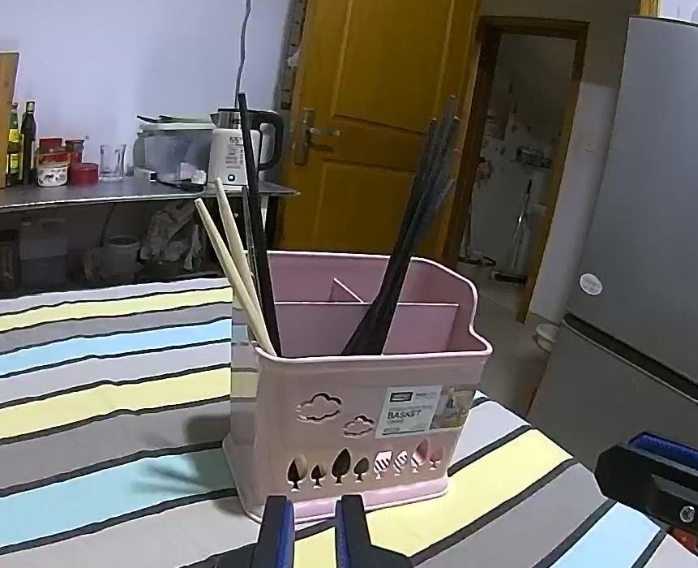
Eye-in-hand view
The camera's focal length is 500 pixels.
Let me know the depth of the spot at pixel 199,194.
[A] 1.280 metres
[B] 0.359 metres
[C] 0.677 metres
A
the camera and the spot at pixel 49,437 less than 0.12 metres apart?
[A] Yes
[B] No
B
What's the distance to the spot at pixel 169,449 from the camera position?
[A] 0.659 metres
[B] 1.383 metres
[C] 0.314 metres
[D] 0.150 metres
C
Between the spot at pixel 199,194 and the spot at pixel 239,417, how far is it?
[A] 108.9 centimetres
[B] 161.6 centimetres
A
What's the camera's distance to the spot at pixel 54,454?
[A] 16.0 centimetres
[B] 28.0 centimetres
B
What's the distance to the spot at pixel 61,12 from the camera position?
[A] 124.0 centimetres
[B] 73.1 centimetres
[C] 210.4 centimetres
A
